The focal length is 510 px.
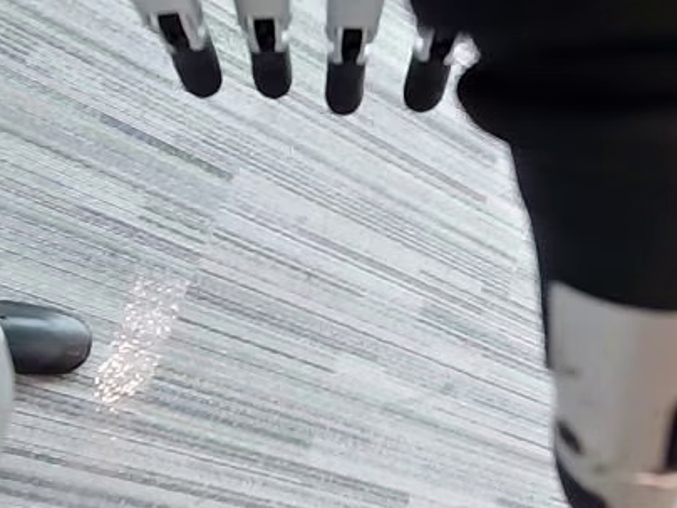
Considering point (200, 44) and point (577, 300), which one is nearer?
point (577, 300)

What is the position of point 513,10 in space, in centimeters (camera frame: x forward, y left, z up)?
(8.3, -2.9, 4.0)

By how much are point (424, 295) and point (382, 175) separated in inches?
7.10

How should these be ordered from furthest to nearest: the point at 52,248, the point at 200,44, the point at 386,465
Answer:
1. the point at 386,465
2. the point at 52,248
3. the point at 200,44

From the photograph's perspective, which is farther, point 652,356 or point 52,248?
point 52,248

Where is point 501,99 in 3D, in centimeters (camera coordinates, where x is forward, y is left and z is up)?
(9.2, -3.0, 2.8)

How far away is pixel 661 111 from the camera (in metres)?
0.079

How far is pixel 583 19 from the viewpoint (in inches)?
3.09

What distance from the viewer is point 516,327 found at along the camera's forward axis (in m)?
0.789

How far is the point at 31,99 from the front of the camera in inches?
20.49

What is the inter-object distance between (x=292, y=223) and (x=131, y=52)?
0.907ft

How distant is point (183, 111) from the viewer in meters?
0.589

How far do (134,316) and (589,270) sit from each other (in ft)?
1.758

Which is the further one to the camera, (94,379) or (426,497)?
(426,497)

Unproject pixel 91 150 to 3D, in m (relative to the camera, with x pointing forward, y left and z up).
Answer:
(0.543, 0.275, 0.115)

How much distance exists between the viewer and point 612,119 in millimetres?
81

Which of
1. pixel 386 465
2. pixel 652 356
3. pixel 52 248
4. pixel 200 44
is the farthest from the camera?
pixel 386 465

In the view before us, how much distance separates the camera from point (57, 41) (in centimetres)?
53.5

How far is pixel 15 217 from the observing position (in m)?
0.509

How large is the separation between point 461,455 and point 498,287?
0.246 metres

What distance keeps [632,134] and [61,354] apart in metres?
0.559

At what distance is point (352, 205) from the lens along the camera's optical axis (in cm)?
68.1

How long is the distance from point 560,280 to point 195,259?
0.526 metres
